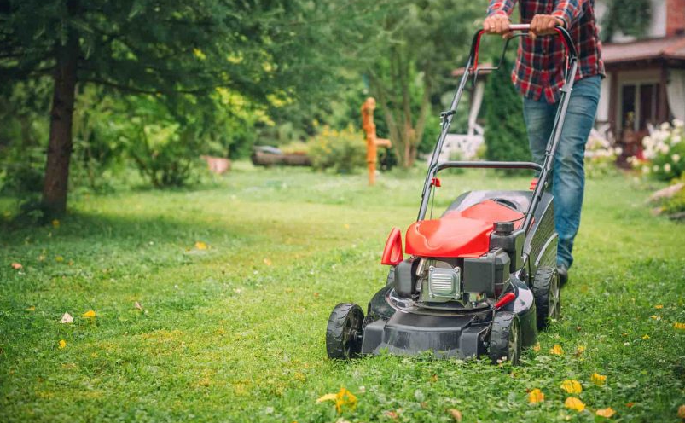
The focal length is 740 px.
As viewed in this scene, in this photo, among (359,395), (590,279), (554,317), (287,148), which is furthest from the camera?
(287,148)

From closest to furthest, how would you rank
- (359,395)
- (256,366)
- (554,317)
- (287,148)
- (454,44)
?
(359,395) < (256,366) < (554,317) < (454,44) < (287,148)

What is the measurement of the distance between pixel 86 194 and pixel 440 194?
16.0 ft

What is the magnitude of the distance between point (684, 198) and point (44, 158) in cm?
831

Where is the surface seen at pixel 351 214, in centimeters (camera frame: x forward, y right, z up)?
(863, 11, -3)

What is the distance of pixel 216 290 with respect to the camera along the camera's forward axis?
4.59m

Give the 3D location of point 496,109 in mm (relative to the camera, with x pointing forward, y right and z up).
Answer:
(15410, 3193, 2120)

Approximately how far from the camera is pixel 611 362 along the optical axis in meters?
3.00

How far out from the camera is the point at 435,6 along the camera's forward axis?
15076 mm

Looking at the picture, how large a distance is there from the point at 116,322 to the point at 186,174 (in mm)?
8572

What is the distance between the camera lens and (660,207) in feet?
27.4

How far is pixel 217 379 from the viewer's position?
3.01 metres

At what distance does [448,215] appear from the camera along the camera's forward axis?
12.3 ft

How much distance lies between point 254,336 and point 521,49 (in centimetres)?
256

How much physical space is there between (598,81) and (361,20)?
260 cm

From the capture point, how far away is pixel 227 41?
616 cm

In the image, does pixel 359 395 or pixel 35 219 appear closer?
pixel 359 395

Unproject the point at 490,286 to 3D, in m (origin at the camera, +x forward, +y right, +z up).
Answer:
(2.98, 0.60, -0.30)

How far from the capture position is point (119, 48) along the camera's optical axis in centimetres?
699

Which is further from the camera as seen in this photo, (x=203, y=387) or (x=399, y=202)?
(x=399, y=202)

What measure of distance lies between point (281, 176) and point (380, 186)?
11.4ft

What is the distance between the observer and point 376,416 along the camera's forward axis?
8.26 feet

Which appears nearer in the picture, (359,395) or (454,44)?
(359,395)
